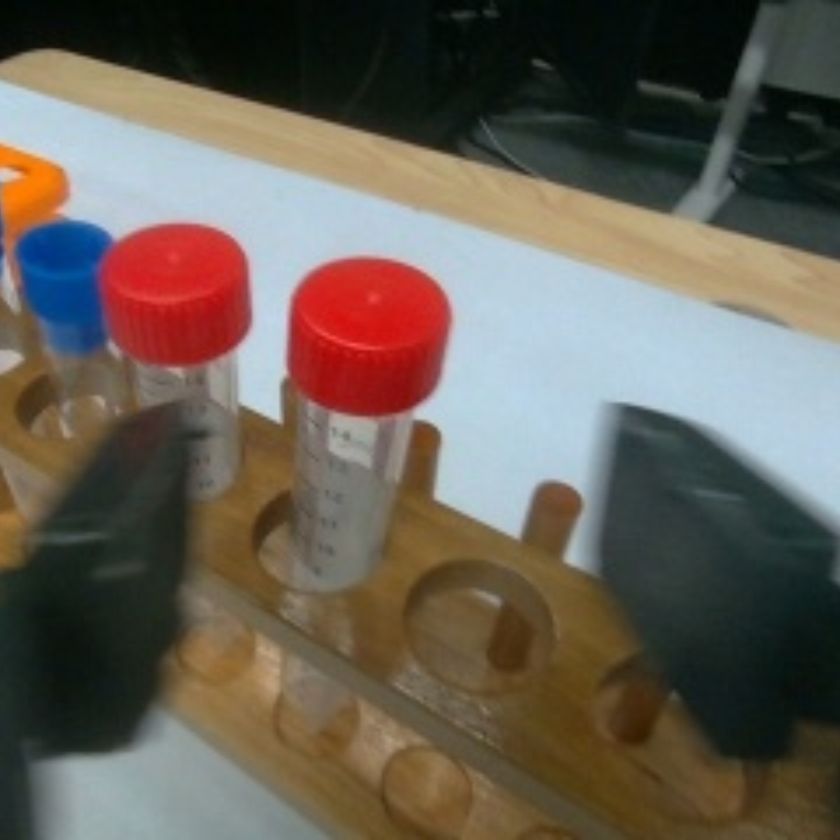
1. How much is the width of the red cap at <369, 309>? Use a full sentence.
Measured across, the red cap at <369, 309> comes to 1.8 cm.
